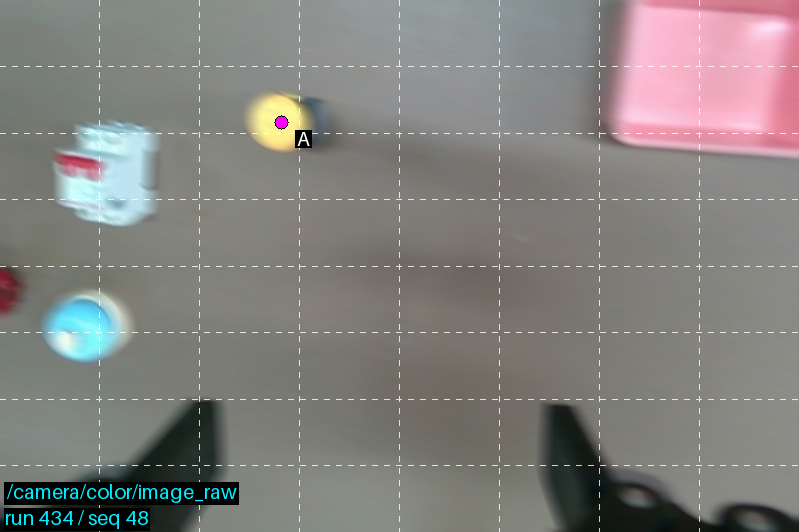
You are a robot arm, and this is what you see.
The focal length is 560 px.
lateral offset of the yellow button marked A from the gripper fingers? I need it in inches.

Left by 3.4 inches.

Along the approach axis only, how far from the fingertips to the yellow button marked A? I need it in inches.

9.3 inches.

